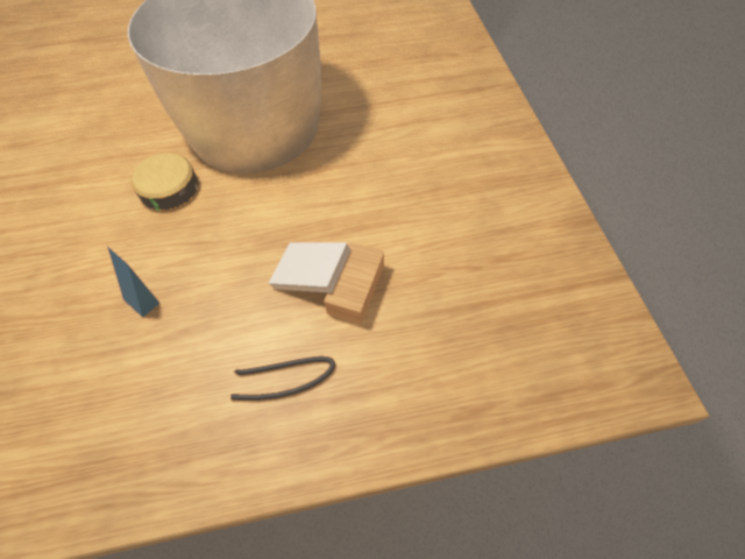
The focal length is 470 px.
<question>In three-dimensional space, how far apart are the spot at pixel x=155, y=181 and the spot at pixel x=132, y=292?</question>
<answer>0.180m</answer>
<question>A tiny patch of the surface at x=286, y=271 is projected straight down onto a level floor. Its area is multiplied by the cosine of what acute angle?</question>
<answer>23 deg</answer>
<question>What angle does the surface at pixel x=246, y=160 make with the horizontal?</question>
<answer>79 deg</answer>
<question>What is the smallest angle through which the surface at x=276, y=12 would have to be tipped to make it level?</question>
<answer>87 deg</answer>
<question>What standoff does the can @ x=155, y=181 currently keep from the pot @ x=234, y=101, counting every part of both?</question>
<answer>0.020m</answer>
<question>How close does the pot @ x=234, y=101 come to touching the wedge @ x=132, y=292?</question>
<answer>0.198m</answer>
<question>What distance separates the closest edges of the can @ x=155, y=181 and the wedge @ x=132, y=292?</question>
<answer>0.120m</answer>
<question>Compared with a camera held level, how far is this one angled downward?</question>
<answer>58 deg</answer>
